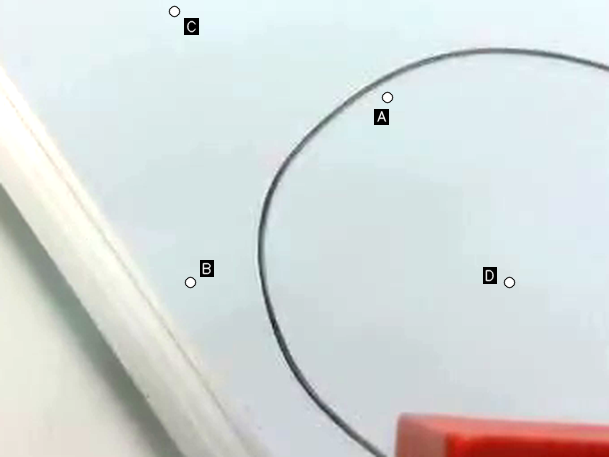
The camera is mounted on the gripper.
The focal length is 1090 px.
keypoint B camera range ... 27.0 cm
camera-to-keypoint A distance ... 28.8 cm
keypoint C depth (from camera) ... 29.3 cm
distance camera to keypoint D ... 27.3 cm
